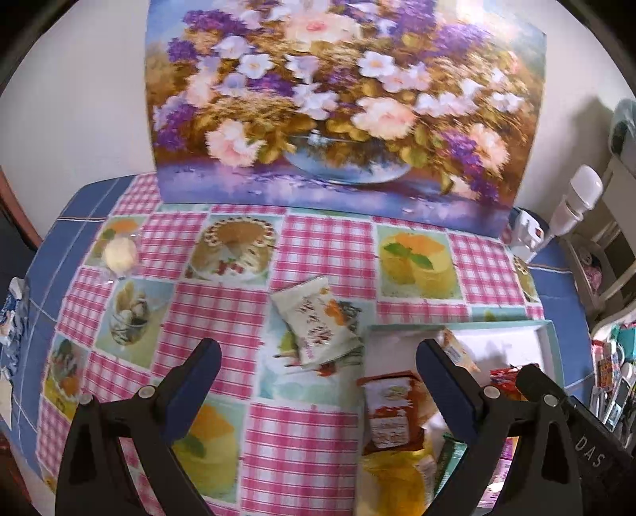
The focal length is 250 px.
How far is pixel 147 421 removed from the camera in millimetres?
49

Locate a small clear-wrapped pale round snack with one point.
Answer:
(119, 254)

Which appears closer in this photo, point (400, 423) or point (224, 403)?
point (400, 423)

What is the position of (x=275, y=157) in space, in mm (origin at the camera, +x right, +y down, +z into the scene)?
(-57, -157, 304)

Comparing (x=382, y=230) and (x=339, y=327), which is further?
(x=382, y=230)

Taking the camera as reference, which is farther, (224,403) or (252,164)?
(252,164)

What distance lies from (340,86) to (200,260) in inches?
11.35

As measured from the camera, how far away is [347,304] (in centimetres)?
27.3

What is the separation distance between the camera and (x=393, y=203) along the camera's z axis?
33.3 centimetres

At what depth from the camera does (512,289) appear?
0.941 feet

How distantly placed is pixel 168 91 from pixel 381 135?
1.030 feet

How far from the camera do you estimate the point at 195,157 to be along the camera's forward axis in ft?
1.006

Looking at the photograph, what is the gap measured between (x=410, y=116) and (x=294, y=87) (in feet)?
0.491

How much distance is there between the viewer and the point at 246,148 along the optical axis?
0.974 ft

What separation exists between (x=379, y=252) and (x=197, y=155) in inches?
11.84

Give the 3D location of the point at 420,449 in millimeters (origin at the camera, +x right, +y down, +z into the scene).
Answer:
(90, 154, 157)

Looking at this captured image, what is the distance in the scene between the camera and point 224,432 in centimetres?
19.1

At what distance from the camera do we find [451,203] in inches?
12.47
